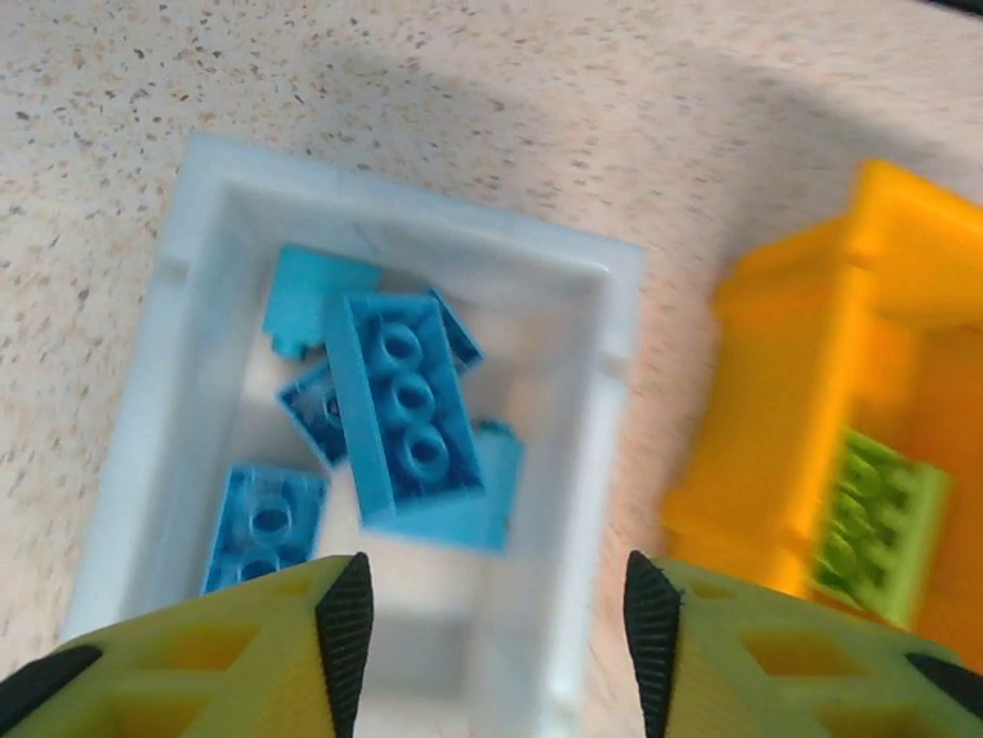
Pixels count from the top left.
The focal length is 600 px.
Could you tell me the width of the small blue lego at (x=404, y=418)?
It measures about 0.034m.
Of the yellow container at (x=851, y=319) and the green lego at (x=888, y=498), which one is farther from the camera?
Farther: the green lego
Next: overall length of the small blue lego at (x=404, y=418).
Somewhere around 0.064m.
